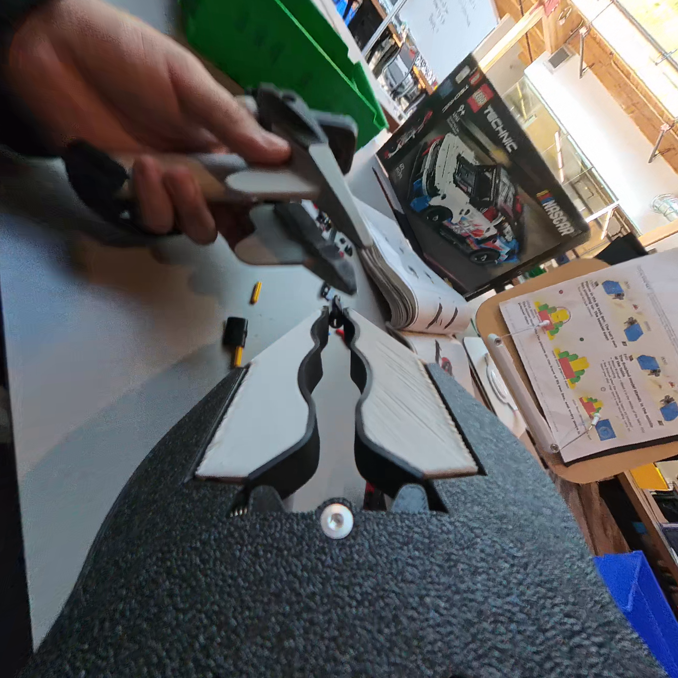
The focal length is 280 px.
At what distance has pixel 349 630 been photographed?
0.040 metres

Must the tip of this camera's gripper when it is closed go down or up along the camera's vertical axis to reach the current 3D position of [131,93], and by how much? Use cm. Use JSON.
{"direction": "up", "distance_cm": 10.8}

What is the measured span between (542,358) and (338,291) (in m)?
0.386

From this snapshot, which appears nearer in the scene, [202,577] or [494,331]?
[202,577]

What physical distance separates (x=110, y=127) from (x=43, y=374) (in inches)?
5.17

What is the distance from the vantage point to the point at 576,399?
0.473 m

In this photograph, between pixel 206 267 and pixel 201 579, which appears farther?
pixel 206 267

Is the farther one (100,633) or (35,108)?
(35,108)

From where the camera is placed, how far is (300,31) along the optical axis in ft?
1.110

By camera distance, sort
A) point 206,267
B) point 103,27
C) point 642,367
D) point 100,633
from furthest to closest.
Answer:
1. point 642,367
2. point 206,267
3. point 103,27
4. point 100,633

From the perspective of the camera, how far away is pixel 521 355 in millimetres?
489

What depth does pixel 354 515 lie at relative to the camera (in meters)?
0.053

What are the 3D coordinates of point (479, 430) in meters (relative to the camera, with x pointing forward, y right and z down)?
(0.074, 0.036, 0.024)

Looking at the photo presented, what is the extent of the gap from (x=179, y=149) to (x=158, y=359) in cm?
12.6

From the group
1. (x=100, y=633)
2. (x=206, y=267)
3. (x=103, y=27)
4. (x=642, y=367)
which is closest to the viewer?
(x=100, y=633)

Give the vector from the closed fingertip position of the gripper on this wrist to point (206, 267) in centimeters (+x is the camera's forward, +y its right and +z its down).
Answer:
(7.5, -10.6, -4.4)

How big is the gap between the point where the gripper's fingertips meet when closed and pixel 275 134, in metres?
0.111

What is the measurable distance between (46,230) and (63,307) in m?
0.050

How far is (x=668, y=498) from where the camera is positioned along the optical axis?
5.019ft

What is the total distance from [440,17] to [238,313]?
3.585 m

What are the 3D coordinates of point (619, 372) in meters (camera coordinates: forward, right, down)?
(0.465, 0.458, 0.055)

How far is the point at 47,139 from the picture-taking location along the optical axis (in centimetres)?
14.9

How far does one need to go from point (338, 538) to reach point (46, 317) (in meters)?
0.184

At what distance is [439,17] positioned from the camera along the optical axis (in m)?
2.400

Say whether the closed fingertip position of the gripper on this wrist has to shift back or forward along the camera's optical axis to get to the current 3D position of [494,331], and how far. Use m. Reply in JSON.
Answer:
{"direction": "forward", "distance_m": 0.354}

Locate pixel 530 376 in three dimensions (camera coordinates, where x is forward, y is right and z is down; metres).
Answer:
(0.482, 0.325, 0.064)

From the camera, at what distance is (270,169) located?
0.505 ft
